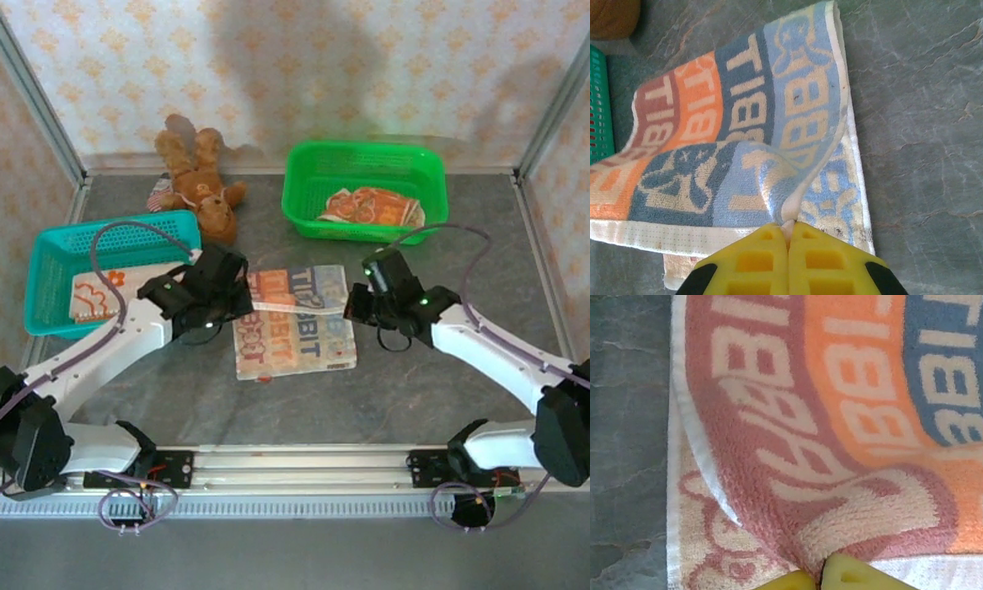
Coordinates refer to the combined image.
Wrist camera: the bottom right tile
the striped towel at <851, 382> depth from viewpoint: 9.1in
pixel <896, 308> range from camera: 9.4in
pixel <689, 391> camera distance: 8.1in
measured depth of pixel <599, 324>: 8.2in
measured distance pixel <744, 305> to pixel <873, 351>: 3.0in
